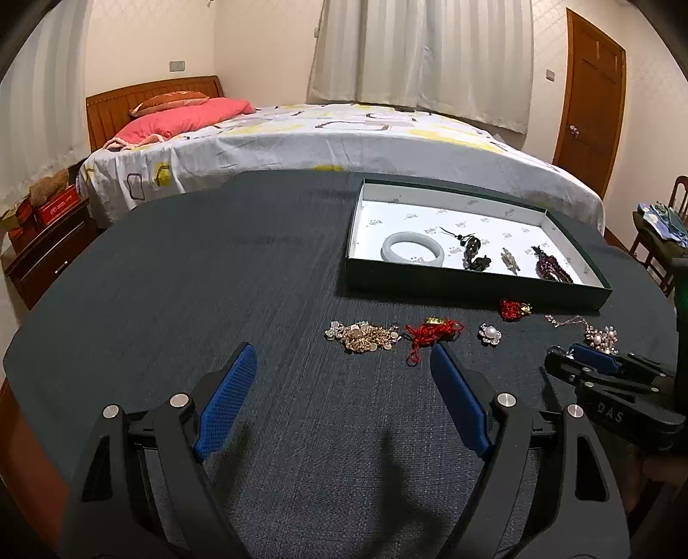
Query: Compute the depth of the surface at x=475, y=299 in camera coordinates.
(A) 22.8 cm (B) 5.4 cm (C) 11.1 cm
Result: A
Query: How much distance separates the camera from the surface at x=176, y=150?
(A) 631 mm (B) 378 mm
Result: A
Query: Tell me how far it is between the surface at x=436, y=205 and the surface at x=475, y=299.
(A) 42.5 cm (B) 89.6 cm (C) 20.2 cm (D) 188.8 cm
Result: C
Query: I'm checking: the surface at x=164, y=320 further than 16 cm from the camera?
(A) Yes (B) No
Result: A
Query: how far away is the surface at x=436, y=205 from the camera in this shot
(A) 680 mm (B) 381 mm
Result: B
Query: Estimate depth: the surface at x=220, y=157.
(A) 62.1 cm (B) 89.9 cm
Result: A
